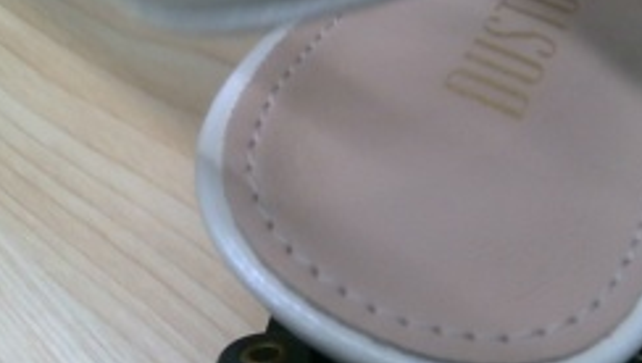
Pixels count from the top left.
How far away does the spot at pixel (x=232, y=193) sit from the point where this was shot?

The spot at pixel (x=232, y=193) sits 7.9 cm from the camera.

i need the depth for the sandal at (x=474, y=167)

The estimated depth of the sandal at (x=474, y=167) from the camera is 8.0 cm.

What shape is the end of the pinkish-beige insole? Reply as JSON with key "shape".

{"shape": "rounded"}

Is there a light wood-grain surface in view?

Yes, a light wood-grain surface is visible on the left.

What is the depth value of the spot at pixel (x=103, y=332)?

The spot at pixel (x=103, y=332) has a depth from the camera of 13.8 cm.

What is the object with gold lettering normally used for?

It is footwear, normally worn on the foot for walking.

